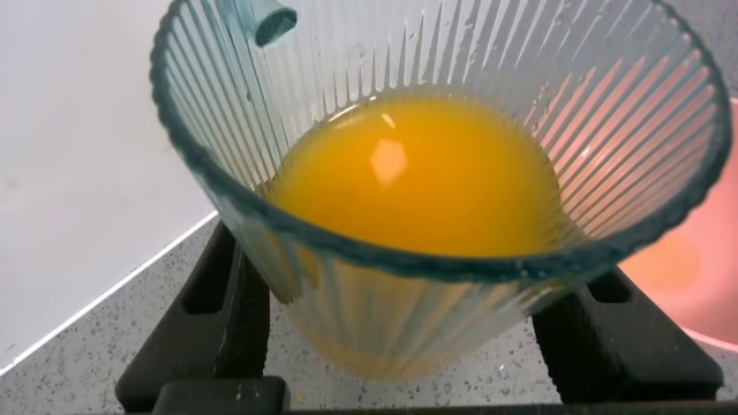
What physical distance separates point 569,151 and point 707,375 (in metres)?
0.05

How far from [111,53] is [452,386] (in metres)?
0.27

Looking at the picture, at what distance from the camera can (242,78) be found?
9.0 centimetres

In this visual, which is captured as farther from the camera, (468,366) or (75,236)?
(75,236)

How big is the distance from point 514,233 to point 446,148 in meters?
0.03

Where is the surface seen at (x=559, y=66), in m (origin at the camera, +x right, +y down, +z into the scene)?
(0.049, -0.035, 0.092)

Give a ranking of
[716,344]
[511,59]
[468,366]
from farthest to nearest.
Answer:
[468,366] > [716,344] > [511,59]

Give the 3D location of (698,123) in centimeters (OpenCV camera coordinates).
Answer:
(5.7, -1.4, 6.2)

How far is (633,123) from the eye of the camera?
76 mm

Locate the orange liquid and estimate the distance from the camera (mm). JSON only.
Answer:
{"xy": [421, 172], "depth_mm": 112}

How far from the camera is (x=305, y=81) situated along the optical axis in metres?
0.11

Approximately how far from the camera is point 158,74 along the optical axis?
2.39 inches

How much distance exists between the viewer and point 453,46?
109mm

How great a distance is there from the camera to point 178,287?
0.29 meters

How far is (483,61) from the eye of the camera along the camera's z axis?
0.352ft

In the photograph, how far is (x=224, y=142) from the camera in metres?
0.08

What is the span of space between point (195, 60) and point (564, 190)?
89 millimetres

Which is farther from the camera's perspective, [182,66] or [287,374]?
[287,374]
